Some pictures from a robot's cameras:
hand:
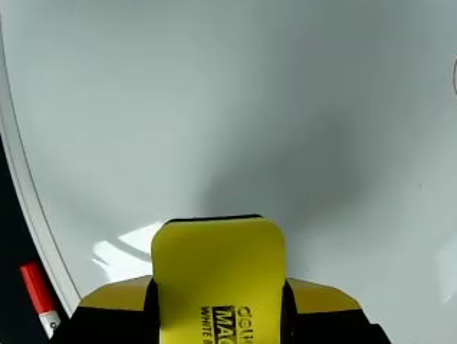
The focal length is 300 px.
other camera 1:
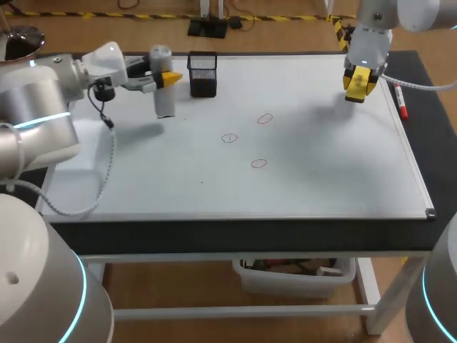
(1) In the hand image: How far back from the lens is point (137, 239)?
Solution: roughly 7.1in
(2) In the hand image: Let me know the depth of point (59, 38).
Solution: roughly 7.0in
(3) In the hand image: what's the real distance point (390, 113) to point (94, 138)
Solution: roughly 7.8in
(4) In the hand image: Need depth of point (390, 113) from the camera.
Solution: roughly 7.3in
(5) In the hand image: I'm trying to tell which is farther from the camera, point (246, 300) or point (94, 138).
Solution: point (94, 138)
